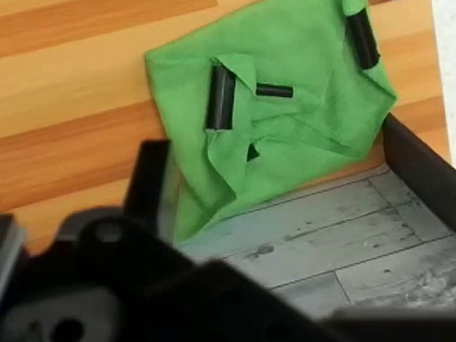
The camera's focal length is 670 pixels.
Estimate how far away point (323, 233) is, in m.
0.534
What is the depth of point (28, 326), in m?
0.108
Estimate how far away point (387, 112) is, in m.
0.568
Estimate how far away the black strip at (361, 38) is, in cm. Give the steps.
Real span ≈ 4.4 cm
Edges: (355, 15), (370, 67)
Apparent span = √((370 - 355)² + (67 - 15)²) = 54 px
Depth = focal length · real span / apparent span = 670 · 4.4 / 54 = 54.6 cm
